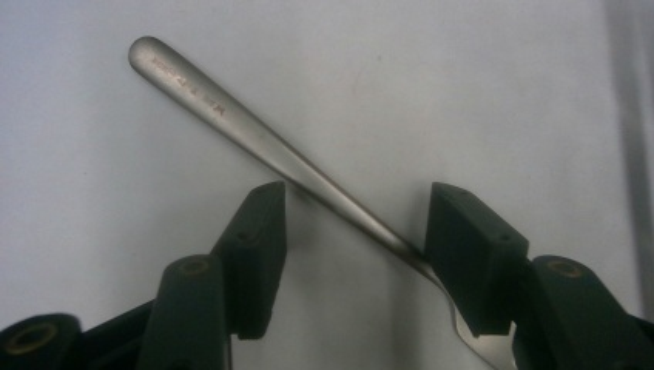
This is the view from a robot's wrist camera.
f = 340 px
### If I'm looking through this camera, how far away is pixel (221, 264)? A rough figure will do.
Roughly 6 centimeters.

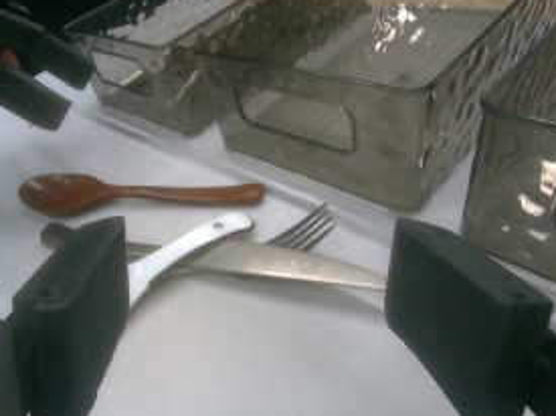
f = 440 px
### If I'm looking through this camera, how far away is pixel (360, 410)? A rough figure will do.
Roughly 18 centimeters.

